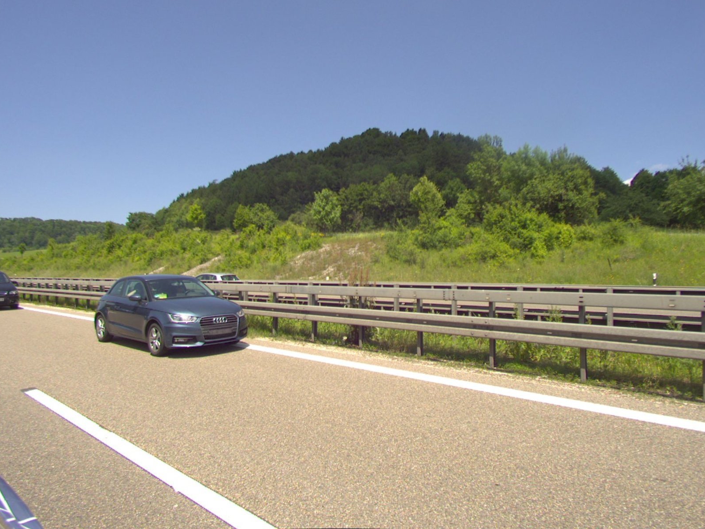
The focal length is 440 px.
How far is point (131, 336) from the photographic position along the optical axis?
8.25m

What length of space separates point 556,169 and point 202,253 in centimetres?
4687

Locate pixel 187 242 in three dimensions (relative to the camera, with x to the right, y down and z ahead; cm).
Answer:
(-2607, -339, 6884)

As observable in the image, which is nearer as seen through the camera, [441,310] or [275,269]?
[441,310]

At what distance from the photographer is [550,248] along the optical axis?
104 ft

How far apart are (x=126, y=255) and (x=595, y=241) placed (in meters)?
72.9

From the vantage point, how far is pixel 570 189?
153ft

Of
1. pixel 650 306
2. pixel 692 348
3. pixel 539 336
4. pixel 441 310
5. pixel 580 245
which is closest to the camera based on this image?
pixel 692 348

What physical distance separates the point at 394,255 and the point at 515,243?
1040 cm

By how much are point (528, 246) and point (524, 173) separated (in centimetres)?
2025

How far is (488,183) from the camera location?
57.7m

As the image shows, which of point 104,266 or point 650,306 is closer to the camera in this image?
point 650,306

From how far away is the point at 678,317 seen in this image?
6.60 m

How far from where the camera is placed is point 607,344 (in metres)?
5.68

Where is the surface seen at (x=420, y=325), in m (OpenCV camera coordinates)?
(1.15, 1.01, 7.45)

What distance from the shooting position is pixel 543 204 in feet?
161

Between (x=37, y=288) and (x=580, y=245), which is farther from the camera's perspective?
(x=580, y=245)

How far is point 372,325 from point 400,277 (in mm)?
27278

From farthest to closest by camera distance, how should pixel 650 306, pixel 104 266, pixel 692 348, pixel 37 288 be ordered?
pixel 104 266, pixel 37 288, pixel 650 306, pixel 692 348

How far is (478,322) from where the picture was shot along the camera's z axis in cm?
683

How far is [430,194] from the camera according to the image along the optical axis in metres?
42.5

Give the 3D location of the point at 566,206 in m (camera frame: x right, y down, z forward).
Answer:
(22.25, -5.87, 46.40)

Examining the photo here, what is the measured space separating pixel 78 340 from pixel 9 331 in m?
3.50
